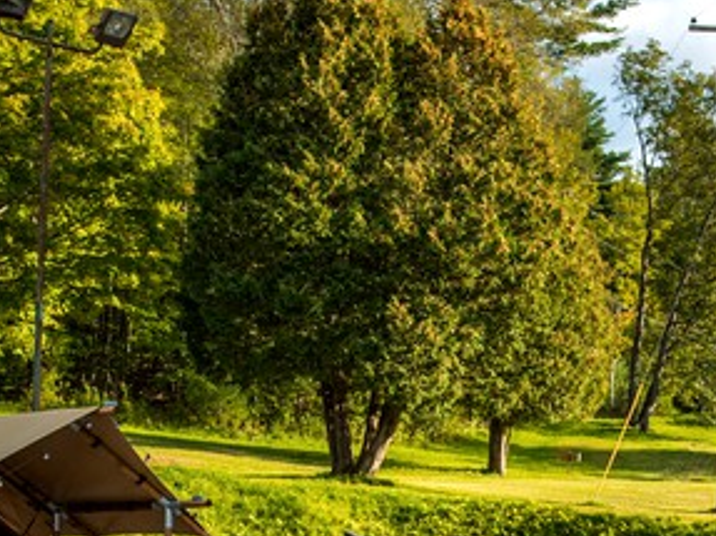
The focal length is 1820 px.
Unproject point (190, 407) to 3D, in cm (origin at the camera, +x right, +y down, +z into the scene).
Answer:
(-414, 348, 4583)

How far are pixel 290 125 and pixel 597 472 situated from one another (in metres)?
15.6

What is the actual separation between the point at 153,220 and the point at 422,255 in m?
5.27

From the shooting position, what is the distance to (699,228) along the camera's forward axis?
5497 cm

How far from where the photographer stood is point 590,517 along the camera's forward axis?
31.9m

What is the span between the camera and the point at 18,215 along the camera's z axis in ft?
114

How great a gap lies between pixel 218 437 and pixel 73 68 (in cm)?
1206

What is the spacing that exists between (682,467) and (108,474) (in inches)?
1060

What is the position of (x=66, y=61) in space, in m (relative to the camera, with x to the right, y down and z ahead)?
(-5.47, -3.89, 35.31)

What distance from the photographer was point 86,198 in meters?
35.4

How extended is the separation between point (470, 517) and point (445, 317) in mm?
4473

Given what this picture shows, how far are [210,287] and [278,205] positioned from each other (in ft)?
6.67

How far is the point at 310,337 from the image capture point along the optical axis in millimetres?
34197

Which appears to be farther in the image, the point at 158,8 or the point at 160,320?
the point at 158,8

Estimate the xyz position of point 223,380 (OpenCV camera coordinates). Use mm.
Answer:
(-2629, 2208, 36104)

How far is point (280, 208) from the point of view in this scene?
34.1 metres

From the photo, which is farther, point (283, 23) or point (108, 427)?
point (283, 23)

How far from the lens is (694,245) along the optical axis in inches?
2186

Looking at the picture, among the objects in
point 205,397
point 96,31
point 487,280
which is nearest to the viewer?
point 96,31

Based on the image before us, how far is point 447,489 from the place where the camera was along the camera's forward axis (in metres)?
34.4

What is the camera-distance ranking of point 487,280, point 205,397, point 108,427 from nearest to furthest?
point 108,427 → point 487,280 → point 205,397

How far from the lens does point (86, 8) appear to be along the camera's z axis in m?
36.2

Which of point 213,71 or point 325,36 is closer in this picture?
point 325,36
